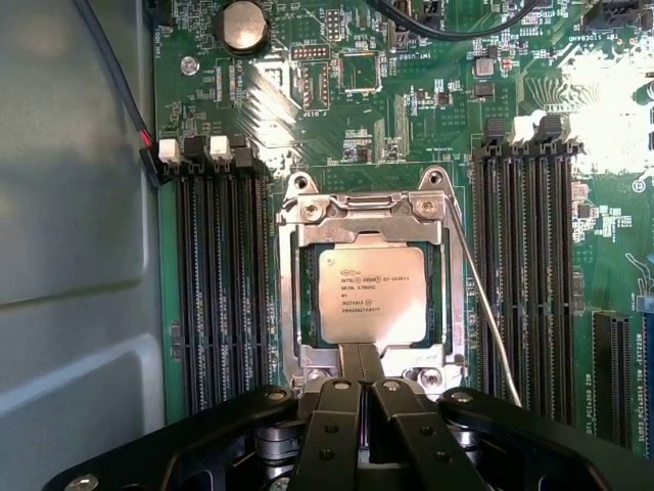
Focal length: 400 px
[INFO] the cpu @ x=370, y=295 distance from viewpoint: 16 cm
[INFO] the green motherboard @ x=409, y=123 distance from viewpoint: 17 cm
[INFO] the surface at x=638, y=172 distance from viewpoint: 16 cm
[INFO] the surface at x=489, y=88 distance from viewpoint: 16 cm
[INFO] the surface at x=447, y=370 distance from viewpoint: 16 cm
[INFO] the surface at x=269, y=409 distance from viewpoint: 10 cm
